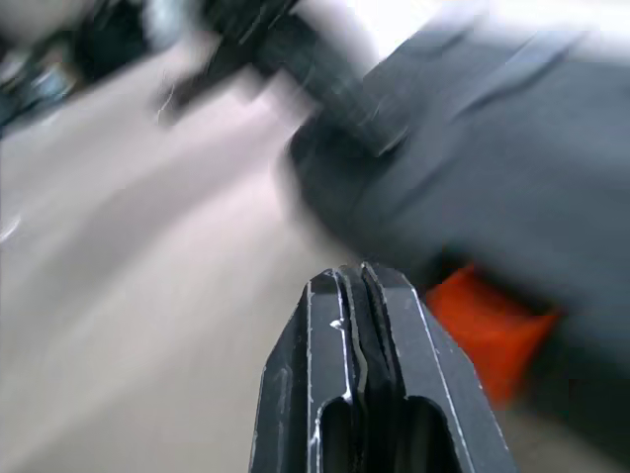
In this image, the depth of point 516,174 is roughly 13.1 cm.
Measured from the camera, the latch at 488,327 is 11.0 cm away.
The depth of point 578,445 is 11.4 cm.
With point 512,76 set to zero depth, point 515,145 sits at -2.1 cm.
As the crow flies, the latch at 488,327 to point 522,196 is 4.5 cm.
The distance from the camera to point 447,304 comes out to 11.9 cm.
